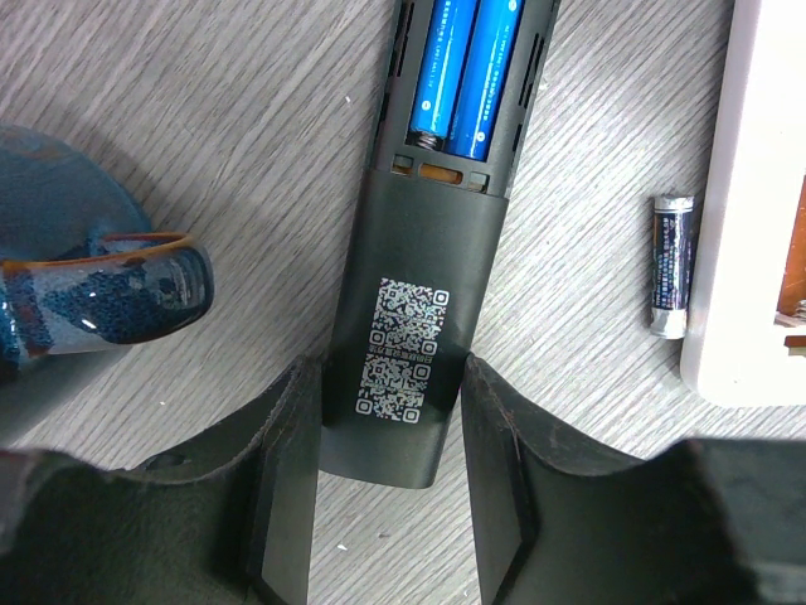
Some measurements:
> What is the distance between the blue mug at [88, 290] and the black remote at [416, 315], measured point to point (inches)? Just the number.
3.1
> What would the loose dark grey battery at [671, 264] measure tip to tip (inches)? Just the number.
1.7
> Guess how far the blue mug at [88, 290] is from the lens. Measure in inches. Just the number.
2.8
